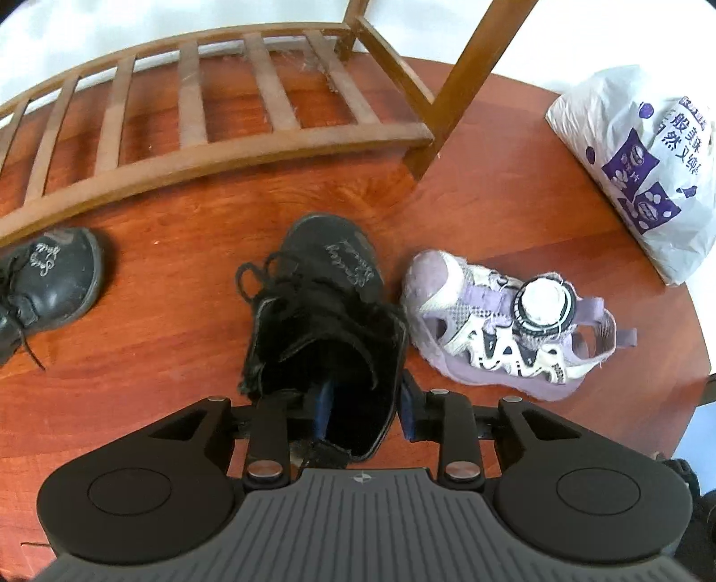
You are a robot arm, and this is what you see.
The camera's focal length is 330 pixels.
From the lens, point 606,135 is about 0.355 meters away.
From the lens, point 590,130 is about 0.384 meters away.
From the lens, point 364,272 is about 0.214 meters away.
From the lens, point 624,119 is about 0.313 meters away.
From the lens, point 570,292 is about 0.192 meters away.
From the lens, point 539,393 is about 0.246 meters away.
